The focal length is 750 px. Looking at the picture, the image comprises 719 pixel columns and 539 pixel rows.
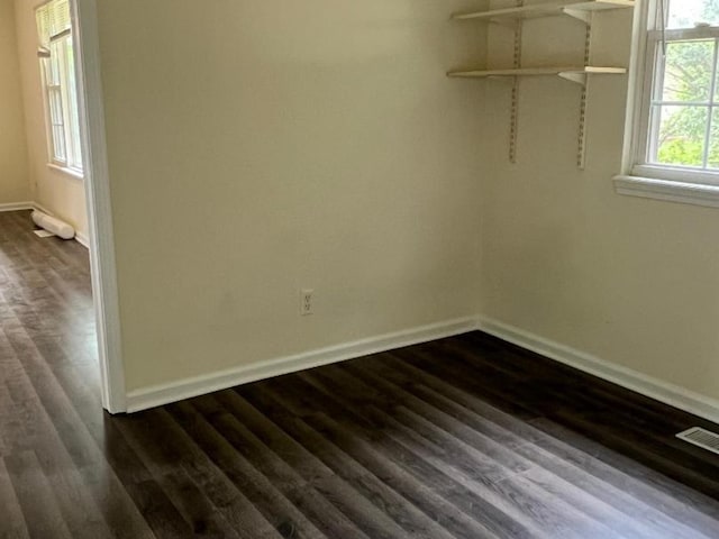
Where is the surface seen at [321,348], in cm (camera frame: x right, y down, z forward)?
(-18, 39, 368)

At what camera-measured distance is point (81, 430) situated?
2990 mm

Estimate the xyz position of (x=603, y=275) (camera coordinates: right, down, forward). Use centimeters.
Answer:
(113, 3, 347)

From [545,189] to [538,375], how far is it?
3.00 ft

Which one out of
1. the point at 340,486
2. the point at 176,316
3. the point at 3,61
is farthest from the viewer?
the point at 3,61

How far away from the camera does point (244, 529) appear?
2.32m

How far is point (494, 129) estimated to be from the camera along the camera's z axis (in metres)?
3.93

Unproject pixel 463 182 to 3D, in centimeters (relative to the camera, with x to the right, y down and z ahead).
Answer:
(55, -46, 398)

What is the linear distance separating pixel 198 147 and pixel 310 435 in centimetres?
127

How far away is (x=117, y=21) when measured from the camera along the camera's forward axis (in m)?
2.86

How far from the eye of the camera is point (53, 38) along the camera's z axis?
6.67 metres

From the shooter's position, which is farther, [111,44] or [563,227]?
[563,227]

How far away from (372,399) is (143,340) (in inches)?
40.1

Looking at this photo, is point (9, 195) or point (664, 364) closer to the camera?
point (664, 364)

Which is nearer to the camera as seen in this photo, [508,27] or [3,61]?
[508,27]

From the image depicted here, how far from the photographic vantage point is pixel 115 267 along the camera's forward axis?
3.04 m

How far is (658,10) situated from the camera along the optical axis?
10.2 feet

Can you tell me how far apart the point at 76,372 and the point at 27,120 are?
5.40m

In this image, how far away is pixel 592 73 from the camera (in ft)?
10.9

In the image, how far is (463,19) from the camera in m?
3.76

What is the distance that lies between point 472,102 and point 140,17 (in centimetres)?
175

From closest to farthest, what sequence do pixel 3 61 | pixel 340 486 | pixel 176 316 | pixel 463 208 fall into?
1. pixel 340 486
2. pixel 176 316
3. pixel 463 208
4. pixel 3 61

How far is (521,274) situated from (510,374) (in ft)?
1.93
